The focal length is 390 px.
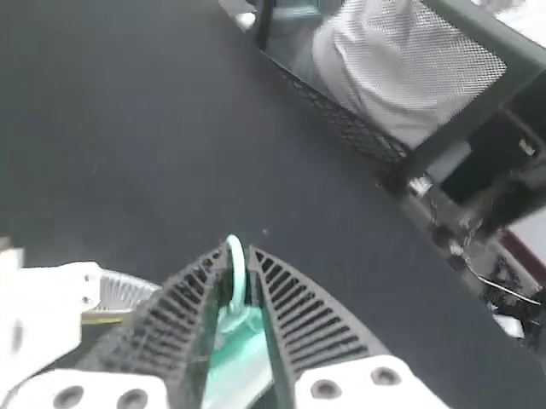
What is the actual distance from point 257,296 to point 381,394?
0.177ft

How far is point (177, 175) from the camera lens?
410mm

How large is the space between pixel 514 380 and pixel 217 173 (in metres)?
0.40

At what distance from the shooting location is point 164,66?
0.49 m

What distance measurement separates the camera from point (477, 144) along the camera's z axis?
5.377 feet

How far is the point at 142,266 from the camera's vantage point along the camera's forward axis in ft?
1.14

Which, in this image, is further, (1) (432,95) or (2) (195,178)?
(1) (432,95)

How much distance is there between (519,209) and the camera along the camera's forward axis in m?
1.64

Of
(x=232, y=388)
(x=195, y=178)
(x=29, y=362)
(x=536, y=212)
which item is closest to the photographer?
(x=29, y=362)

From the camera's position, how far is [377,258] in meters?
0.45

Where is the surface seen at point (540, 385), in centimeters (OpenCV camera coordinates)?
(31.2, 21.4, 44.0)

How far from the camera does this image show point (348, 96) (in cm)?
69.4

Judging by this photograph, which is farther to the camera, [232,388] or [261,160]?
[261,160]

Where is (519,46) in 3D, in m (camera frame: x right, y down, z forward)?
(0.310, -0.189, 0.476)

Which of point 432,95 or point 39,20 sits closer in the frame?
point 39,20

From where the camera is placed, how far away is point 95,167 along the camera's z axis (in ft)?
1.25

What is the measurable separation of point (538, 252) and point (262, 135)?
1.60 metres

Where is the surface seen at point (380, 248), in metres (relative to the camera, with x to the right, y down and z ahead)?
(0.133, 0.058, 0.460)

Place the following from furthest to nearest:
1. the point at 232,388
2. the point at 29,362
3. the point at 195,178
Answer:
the point at 195,178 → the point at 232,388 → the point at 29,362

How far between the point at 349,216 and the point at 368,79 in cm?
29.2

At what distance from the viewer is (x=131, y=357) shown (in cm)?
8.3

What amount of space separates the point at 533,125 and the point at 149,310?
1812mm

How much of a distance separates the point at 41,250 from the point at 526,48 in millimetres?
575
